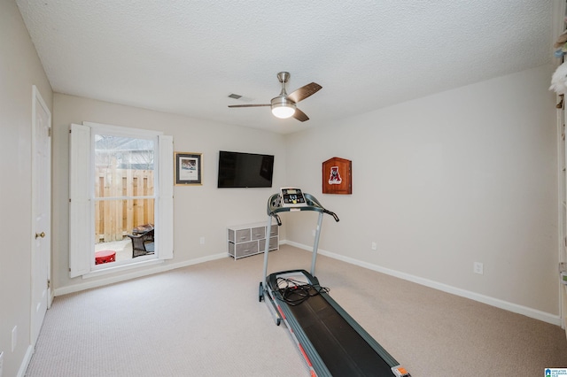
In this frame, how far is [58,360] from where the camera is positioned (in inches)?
75.7

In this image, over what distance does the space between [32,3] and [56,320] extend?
2.83m

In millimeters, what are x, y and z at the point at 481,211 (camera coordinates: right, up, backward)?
(2348, -268, -2834)

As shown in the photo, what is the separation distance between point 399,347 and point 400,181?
2227mm

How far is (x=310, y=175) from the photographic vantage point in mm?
5035

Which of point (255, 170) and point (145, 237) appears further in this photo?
point (255, 170)

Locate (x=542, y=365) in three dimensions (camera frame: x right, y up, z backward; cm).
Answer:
(198, -135, -183)

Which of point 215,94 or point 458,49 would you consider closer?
point 458,49

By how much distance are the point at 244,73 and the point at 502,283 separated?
3.70 m

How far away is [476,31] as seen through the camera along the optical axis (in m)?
1.89

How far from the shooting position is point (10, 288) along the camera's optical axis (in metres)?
1.52

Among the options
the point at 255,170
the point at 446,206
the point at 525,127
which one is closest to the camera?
the point at 525,127

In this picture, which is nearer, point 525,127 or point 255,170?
point 525,127

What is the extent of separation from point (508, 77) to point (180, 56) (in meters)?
3.45

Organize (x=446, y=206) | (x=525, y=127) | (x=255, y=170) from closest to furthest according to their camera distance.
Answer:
(x=525, y=127), (x=446, y=206), (x=255, y=170)

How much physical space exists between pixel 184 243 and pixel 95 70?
2.75 metres

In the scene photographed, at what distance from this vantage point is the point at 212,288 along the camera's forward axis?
3.23 meters

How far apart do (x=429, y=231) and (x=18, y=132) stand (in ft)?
14.0

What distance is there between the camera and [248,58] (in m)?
2.27

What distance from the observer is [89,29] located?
1853mm

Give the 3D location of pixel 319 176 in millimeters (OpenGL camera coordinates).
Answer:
(726, 242, -4836)

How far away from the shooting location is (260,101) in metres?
3.39

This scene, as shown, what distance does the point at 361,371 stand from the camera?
1.66 metres
